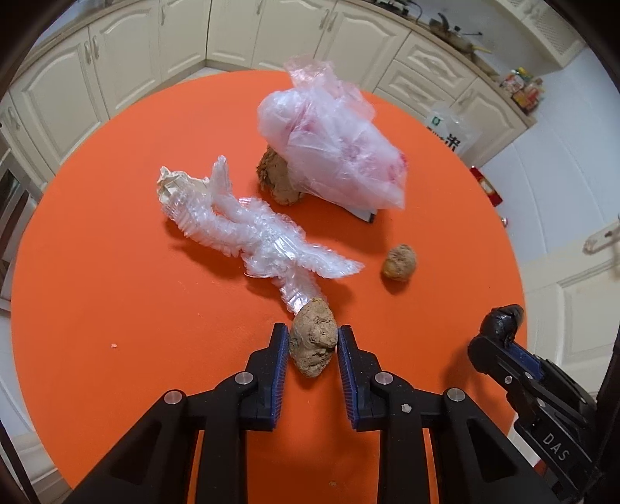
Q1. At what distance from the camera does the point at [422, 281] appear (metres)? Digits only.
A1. 0.214

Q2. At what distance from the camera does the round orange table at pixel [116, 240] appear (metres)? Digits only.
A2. 0.147

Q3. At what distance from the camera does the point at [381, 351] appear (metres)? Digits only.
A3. 0.180

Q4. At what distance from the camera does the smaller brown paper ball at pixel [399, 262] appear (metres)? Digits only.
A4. 0.174

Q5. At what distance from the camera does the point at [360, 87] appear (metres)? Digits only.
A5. 1.206

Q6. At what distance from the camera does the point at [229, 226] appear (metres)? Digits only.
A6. 0.138

